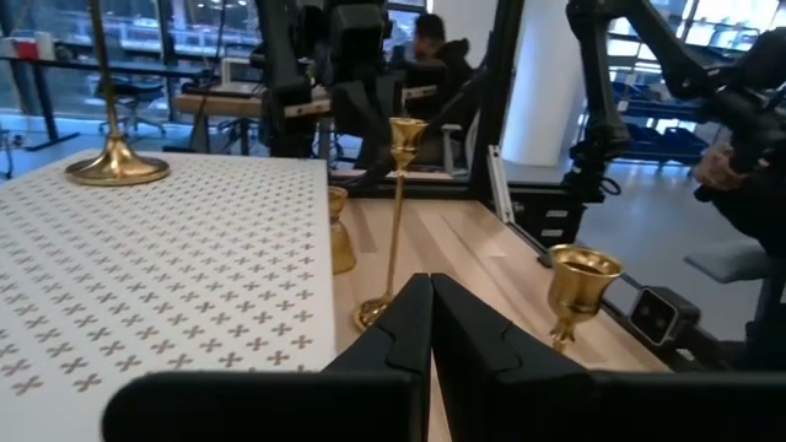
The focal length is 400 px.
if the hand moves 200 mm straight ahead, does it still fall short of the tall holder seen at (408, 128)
yep
